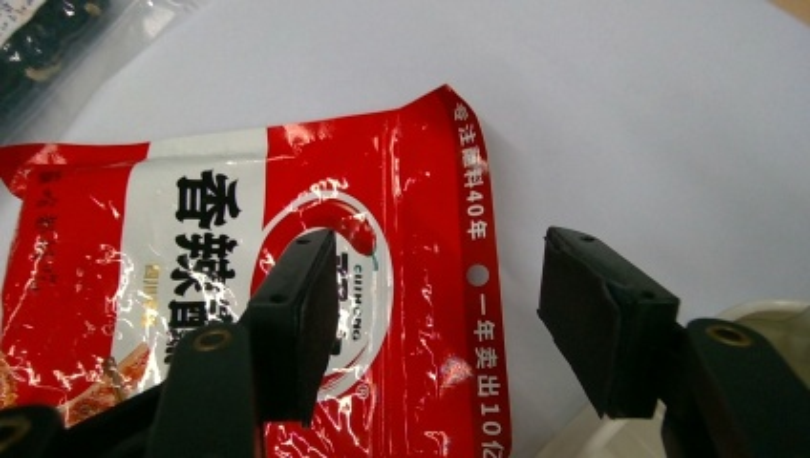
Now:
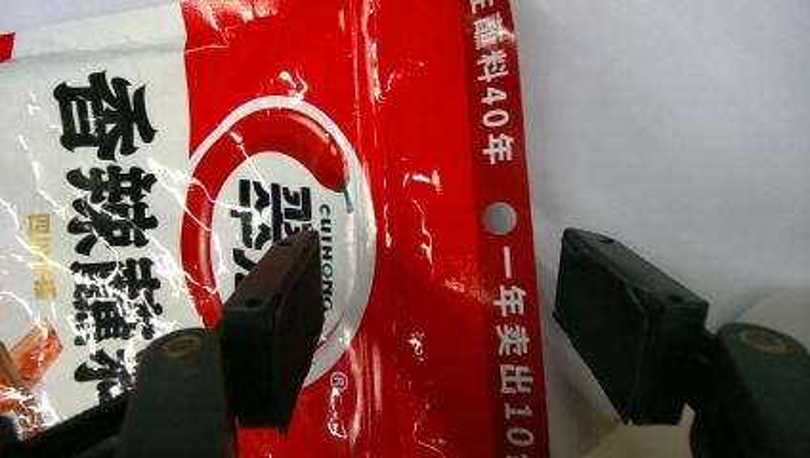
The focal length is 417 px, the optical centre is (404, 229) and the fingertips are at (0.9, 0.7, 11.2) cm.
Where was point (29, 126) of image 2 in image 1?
[156, 204]
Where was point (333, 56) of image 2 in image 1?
[368, 166]
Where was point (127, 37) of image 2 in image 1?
[227, 147]
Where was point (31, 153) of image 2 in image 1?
[154, 222]
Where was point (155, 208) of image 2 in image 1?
[234, 264]
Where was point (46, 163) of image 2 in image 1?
[163, 229]
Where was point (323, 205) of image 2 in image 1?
[357, 265]
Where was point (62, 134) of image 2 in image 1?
[177, 210]
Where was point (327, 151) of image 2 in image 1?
[361, 228]
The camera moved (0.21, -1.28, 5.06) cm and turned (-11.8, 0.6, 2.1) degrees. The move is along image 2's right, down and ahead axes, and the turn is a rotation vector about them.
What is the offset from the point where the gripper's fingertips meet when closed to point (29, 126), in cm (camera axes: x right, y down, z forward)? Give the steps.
In image 1: (156, 204)
Lens distortion: small
Without the rotation = (156, 204) rotated by (11.8, -0.6, -2.1) degrees = (140, 125)
Shift in x = 140 - 29 = 111 px
Pixels from centre = 140 - 404 = -264 px
Depth = (focal length * move right - pixels from centre * move ahead) / shift = (417 * 0.21 - (-264) * 5.06) / 111 = (87.57 - (-1335.84)) / 111 = 1423.41 / 111 = 12.8 cm
Right of the camera = (x - centre x) * depth / focal length = (29 - 404) * 12.8 / 417 = -11.5 cm
Down from the camera = (y - centre y) * depth / focal length = (126 - 229) * 12.8 / 417 = -3.2 cm
From the fingertips = (right, down, depth) - fingertips = (-11.5, -3.2, 12.8) - (0.9, 0.7, 11.2) = (-12.4, -3.9, 1.6) cm
Between the fingers? no
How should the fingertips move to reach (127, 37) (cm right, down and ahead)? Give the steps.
In image 1: (227, 147)
Lens distortion: small
Without the rotation = (227, 147) rotated by (11.8, -0.6, -2.1) degrees = (206, 59)
Shift in x = 206 - 127 = 79 px
Pixels from centre = 206 - 404 = -198 px
Depth = (focal length * move right - pixels from centre * move ahead) / shift = (417 * 0.21 - (-198) * 5.06) / 79 = (87.57 - (-1001.88)) / 79 = 1089.45 / 79 = 13.8 cm
Right of the camera = (x - centre x) * depth / focal length = (127 - 404) * 13.8 / 417 = -9.2 cm
Down from the camera = (y - centre y) * depth / focal length = (37 - 229) * 13.8 / 417 = -6.4 cm
From the fingertips = (right, down, depth) - fingertips = (-9.2, -6.4, 13.8) - (0.9, 0.7, 11.2) = (-10.1, -7.1, 2.6) cm
Between the fingers? no
